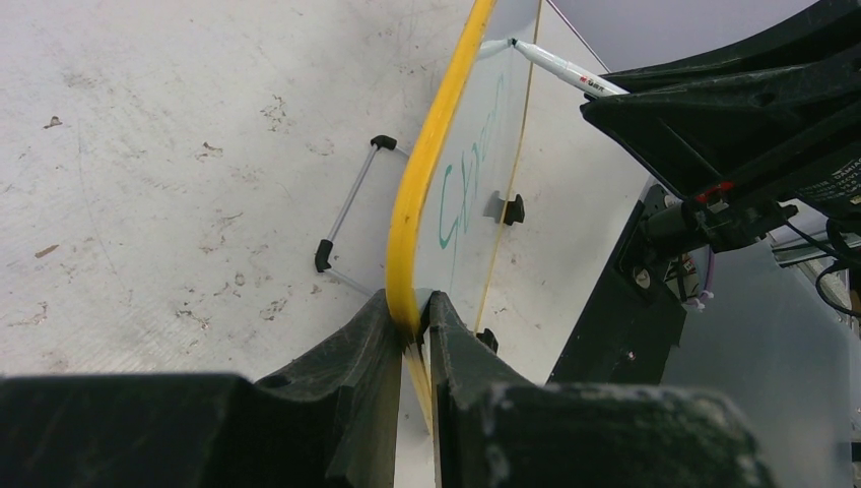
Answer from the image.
Question: Suppose you drive the end effector forward by 81 mm. Would you still come up short of the white marker seen at (578, 76)?
Answer: yep

Question: Sideways move to line up with the white marker seen at (578, 76), please. Reply in plain English.
Answer: I'd say 85 mm right.

